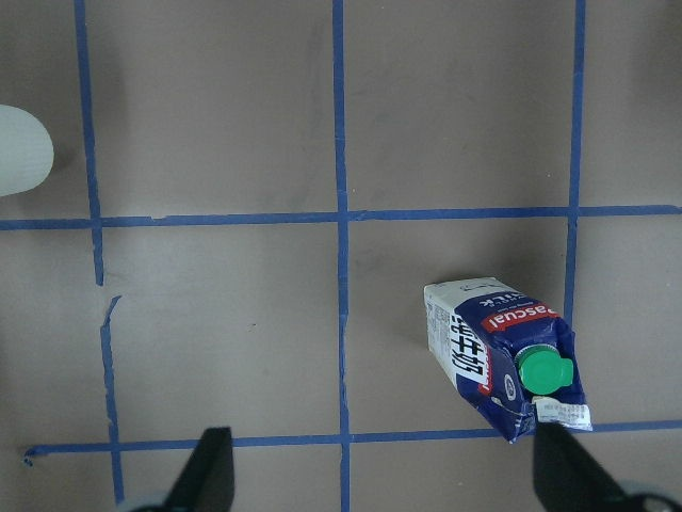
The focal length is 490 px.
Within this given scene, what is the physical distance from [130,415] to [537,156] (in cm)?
50.0

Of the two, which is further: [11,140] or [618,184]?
[618,184]

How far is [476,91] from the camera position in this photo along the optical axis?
0.49 metres

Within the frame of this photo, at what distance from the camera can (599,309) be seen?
525 mm

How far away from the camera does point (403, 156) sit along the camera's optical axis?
0.49m

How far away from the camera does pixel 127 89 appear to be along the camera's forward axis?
47.1 centimetres

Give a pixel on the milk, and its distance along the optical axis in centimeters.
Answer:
[500,357], 34.8 centimeters

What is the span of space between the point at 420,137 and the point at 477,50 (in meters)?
0.10

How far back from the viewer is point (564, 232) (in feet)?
1.68

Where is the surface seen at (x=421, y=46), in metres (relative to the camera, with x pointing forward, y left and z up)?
(0.477, -0.072, 0.200)

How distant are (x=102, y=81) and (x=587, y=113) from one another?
1.563 ft

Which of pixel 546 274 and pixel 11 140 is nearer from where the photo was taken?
pixel 11 140

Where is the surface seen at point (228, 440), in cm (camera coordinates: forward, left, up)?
(14.0, 3.4, -5.3)

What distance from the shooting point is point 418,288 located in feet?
1.68

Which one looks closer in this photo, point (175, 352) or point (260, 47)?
point (260, 47)

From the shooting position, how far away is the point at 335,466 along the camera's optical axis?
537mm

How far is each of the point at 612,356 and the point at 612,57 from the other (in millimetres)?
311

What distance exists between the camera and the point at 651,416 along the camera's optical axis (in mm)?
545
